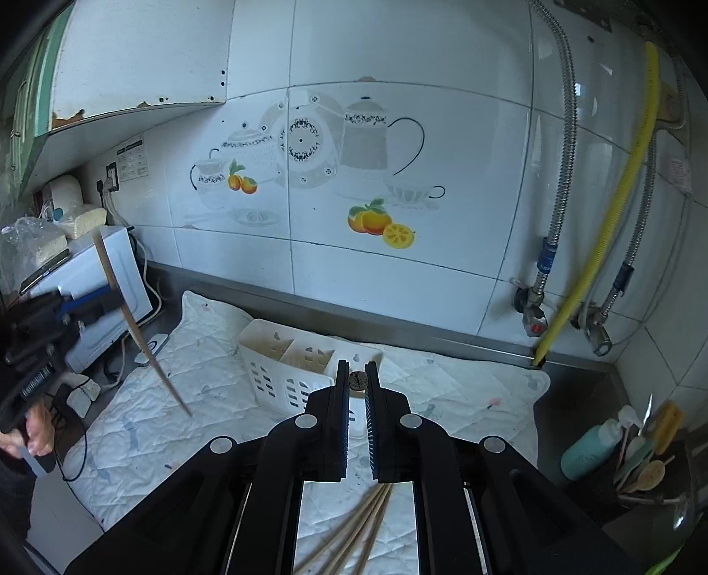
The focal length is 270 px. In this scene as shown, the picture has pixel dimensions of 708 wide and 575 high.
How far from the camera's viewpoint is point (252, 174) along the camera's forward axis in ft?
1.280

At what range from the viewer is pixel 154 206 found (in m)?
0.499

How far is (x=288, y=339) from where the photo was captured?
15.21 inches

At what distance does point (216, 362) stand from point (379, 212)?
0.412m

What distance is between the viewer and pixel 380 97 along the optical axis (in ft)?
0.908

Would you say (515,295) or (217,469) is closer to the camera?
(217,469)

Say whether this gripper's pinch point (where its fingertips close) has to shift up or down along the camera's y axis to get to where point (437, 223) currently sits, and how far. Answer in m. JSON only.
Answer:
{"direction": "up", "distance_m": 0.142}

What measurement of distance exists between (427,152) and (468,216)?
10.0 cm

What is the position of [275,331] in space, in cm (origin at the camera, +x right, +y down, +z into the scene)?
(-11.5, 4.4, 38.7)

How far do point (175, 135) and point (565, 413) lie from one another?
968mm

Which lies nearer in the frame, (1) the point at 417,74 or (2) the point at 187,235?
(1) the point at 417,74

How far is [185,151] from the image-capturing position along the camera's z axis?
0.398 meters

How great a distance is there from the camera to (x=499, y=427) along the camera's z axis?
384mm

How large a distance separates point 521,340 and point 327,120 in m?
0.455

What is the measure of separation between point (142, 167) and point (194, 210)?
0.226 m

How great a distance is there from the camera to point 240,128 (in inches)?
13.73

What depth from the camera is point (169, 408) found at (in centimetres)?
37.8

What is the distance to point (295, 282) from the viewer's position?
48.1cm

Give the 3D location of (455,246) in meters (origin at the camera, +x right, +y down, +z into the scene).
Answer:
(0.143, -0.076, 0.357)

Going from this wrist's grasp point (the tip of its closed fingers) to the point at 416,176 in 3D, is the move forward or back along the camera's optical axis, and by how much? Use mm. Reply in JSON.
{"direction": "forward", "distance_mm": 194}

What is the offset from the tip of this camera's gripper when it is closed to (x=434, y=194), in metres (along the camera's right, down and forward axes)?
(0.106, -0.177, 0.199)

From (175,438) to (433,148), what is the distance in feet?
1.891

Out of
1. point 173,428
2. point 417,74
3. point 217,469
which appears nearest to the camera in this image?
point 217,469

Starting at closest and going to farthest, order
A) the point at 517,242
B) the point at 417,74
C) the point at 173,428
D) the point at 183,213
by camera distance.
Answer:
1. the point at 417,74
2. the point at 517,242
3. the point at 173,428
4. the point at 183,213

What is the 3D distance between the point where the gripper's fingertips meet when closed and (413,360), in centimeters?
33.2

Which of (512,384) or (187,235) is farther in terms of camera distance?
(187,235)

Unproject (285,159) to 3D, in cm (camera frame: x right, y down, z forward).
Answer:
(-10.3, -21.3, 36.1)
